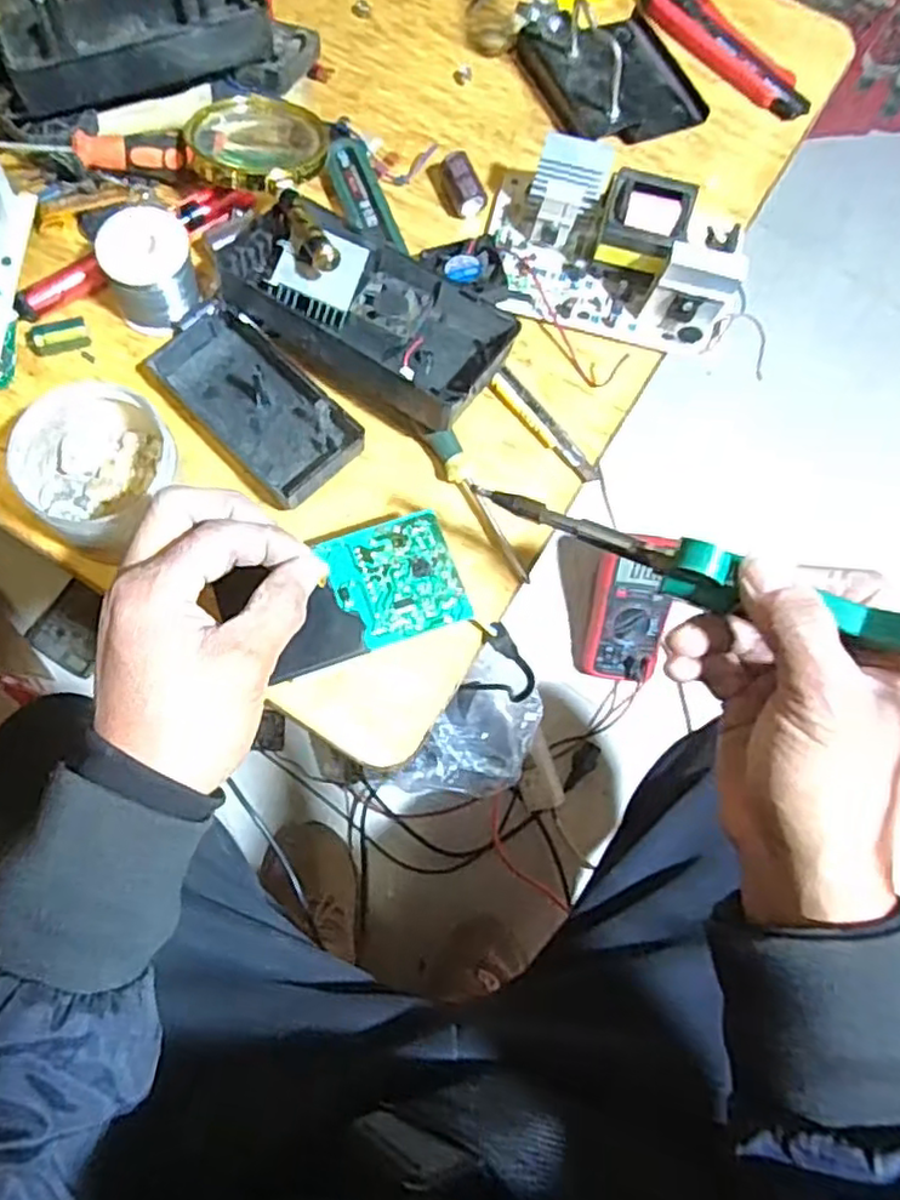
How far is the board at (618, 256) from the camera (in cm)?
48.4
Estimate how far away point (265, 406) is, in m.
0.453
